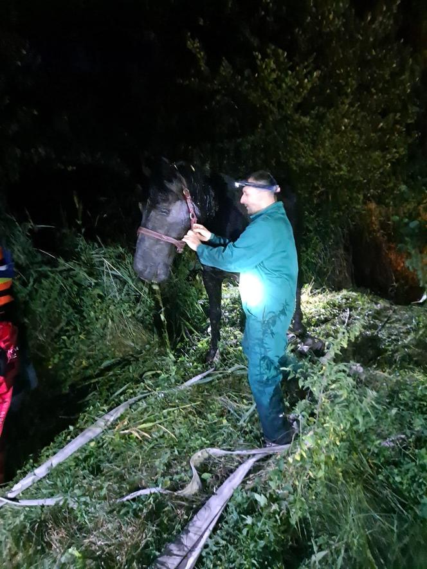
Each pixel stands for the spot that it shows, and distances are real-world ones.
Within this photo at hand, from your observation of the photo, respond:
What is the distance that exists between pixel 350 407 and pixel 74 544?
1814mm

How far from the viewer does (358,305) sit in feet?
16.7

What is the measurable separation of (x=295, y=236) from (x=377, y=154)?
165cm

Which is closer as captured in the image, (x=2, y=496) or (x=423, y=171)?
(x=2, y=496)

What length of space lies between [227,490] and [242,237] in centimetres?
167

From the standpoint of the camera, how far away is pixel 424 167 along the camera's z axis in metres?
5.14

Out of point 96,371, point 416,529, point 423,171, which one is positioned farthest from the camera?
point 423,171

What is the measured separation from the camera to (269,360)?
2703mm

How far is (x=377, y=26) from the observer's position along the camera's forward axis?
4555 millimetres

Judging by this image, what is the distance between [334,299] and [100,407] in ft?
10.6

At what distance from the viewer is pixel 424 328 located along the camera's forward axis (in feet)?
12.6

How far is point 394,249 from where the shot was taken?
586 centimetres

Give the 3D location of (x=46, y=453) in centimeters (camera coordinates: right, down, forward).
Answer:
(-140, 142, 326)

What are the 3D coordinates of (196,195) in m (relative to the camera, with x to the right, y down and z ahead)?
(-0.14, -0.73, 3.19)

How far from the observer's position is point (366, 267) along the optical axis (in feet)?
20.1

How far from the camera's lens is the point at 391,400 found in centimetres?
274

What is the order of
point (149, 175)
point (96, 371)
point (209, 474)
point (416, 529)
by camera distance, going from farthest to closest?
1. point (96, 371)
2. point (149, 175)
3. point (209, 474)
4. point (416, 529)

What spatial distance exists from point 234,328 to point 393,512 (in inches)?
102

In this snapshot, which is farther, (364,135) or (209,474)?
(364,135)

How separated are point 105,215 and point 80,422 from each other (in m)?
2.75

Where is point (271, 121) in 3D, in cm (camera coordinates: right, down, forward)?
(73, -205, 491)

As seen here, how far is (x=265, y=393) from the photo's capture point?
279 centimetres

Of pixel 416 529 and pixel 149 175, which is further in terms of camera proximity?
pixel 149 175
